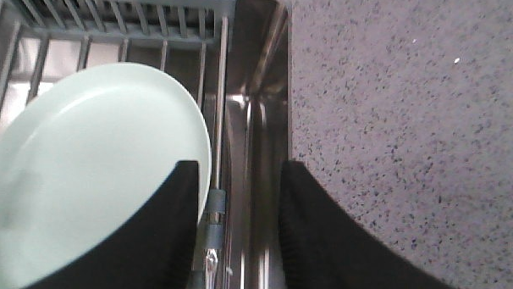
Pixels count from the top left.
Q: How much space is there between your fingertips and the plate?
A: 9.1 inches
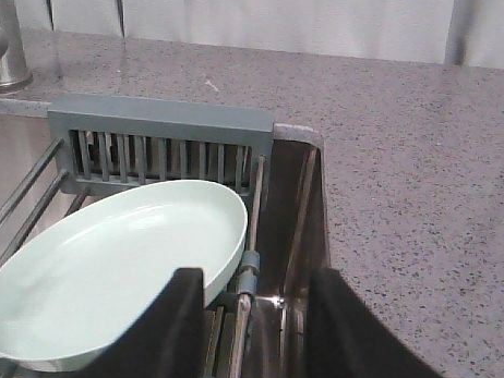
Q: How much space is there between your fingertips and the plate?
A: 11.2 inches
